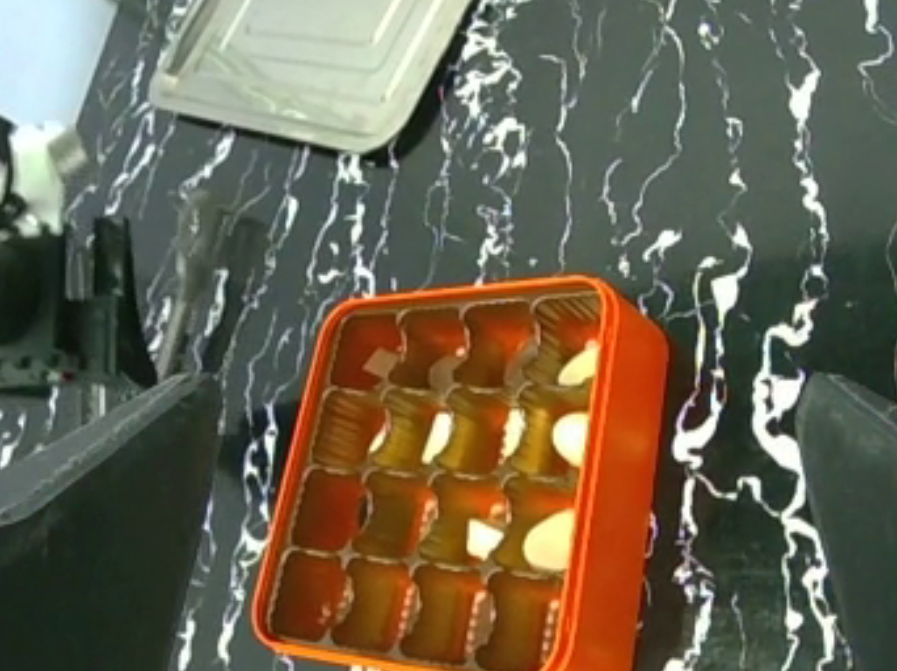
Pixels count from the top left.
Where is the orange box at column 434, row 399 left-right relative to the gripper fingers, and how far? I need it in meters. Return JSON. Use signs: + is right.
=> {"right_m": -0.040}
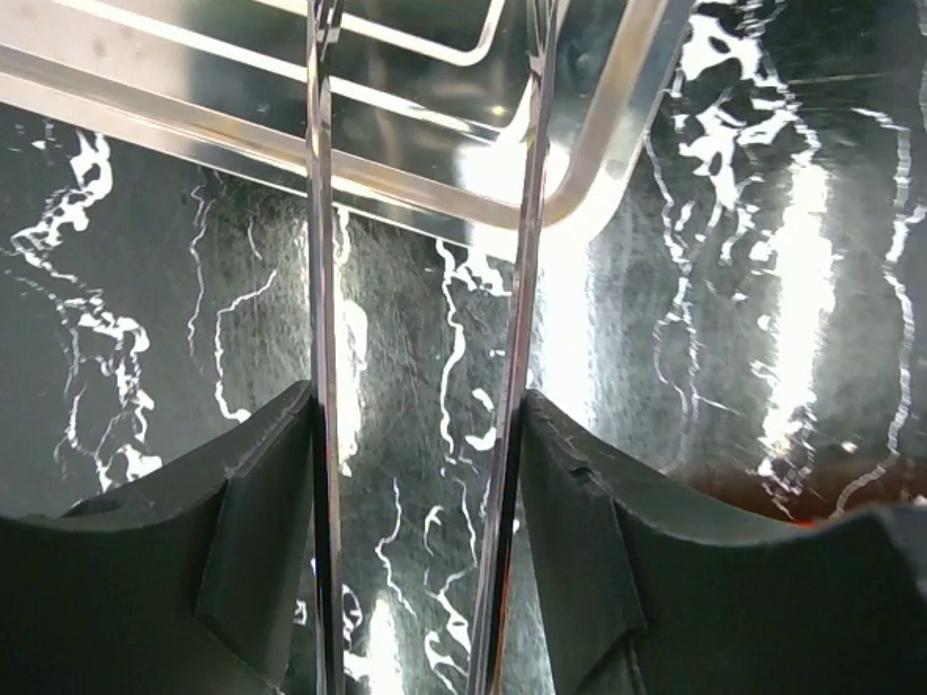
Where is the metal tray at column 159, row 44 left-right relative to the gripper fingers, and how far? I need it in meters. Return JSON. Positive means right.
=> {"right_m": -0.101}
